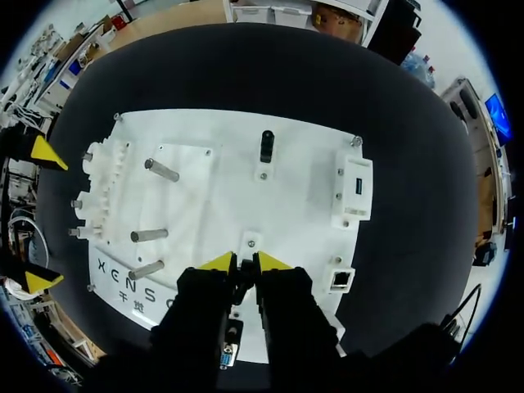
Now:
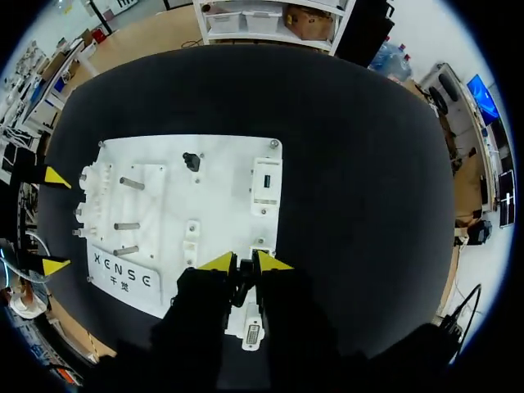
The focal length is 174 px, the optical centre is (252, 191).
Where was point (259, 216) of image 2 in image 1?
[340, 229]
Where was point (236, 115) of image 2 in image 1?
[306, 99]
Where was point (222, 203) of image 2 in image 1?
[296, 209]
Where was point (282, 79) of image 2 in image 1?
[349, 71]
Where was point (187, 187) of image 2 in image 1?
[247, 183]
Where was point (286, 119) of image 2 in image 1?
[360, 116]
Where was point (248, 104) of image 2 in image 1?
[318, 90]
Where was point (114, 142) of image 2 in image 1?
[135, 114]
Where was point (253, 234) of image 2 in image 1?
[329, 251]
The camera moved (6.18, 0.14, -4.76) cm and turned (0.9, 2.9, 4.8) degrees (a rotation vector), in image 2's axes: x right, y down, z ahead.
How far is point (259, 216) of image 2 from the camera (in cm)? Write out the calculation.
Match in image 1: (340, 229)
Lens distortion: too large to triangulate
Depth by eye ≈ 18.1 cm
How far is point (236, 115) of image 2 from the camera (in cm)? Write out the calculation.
Match in image 1: (306, 99)
Lens distortion: too large to triangulate
Depth by eye ≈ 21.0 cm
